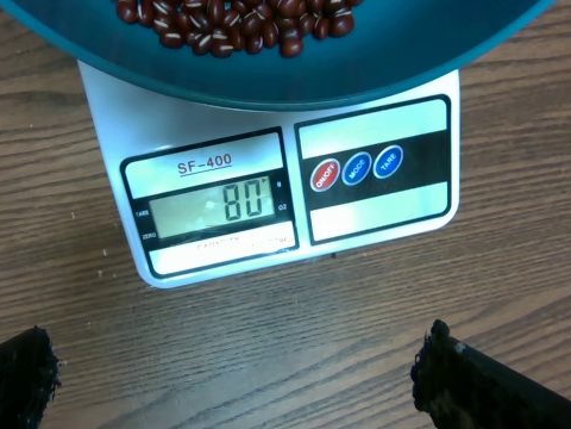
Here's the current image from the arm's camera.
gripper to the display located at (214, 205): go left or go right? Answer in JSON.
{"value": "left"}
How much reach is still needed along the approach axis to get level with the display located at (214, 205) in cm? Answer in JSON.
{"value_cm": 8.4}
